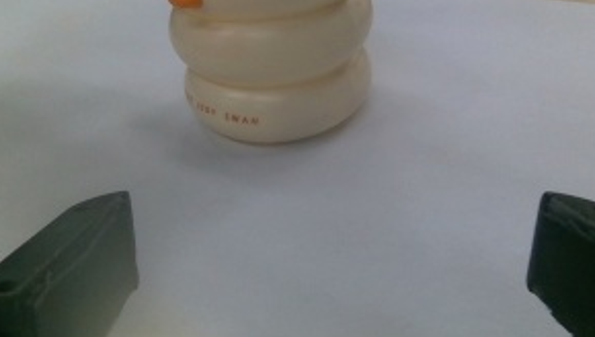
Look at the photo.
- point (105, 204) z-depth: 8.5 cm.
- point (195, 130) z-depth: 24.7 cm.
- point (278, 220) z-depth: 18.9 cm.
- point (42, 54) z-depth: 34.9 cm.
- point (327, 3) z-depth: 19.1 cm.
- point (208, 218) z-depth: 19.3 cm.
